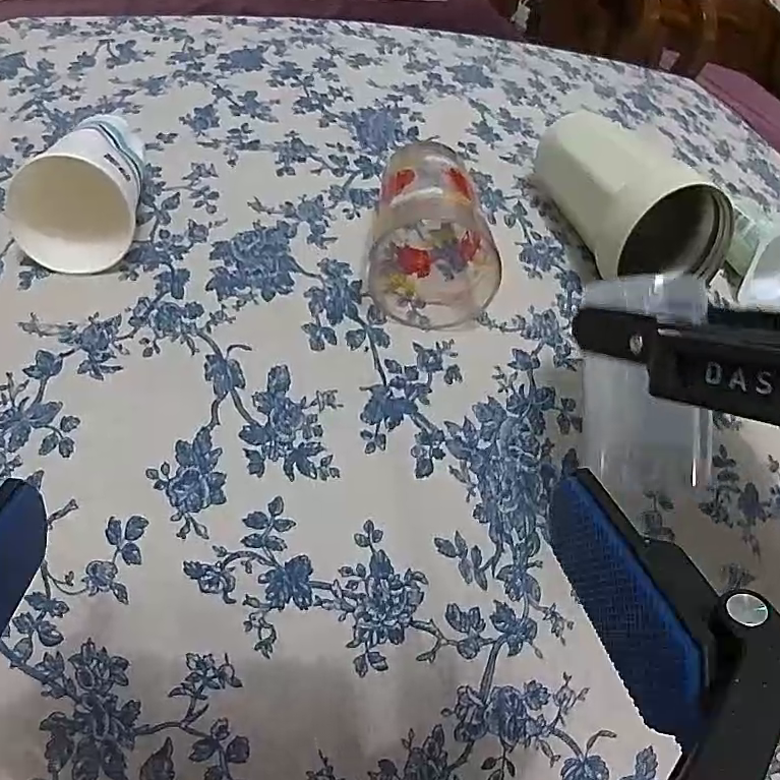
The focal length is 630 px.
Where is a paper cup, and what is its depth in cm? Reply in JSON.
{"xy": [72, 202], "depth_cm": 30.0}
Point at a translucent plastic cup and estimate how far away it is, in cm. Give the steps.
Position in the image: (433, 257)
Endpoints: (372, 227), (495, 245)
Span in pixels = sqrt((495 - 372)^2 + (245 - 227)^2) = 124 px
True span: about 6.1 cm
Distance = focal length * true span / span in pixels = 630 * 6.1 / 124 = 31.0 cm
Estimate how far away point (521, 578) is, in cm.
21.5
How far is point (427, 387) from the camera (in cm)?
28.5
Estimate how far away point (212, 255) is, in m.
0.34
